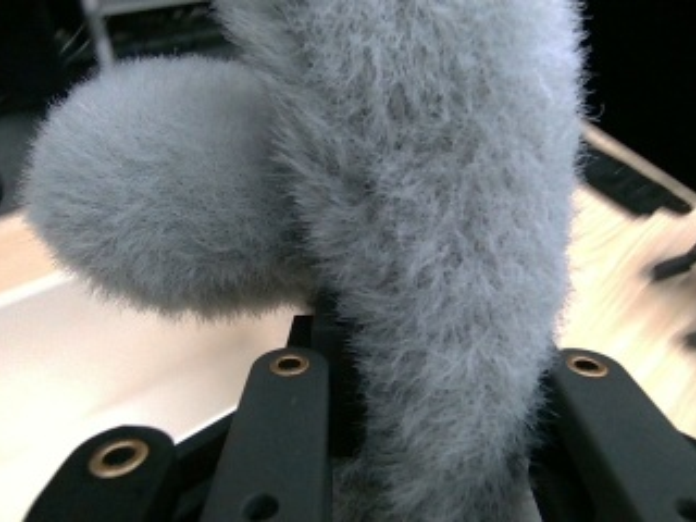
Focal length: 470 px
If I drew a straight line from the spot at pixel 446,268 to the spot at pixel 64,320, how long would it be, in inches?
~10.7 inches

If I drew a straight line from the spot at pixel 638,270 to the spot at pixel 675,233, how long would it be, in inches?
~3.9 inches

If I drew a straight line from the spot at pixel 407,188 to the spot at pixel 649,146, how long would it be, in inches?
~33.2 inches

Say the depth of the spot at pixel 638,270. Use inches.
~19.9 inches

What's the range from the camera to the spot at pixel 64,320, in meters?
~0.272 meters

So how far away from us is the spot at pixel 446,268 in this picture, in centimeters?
~6.5 centimeters

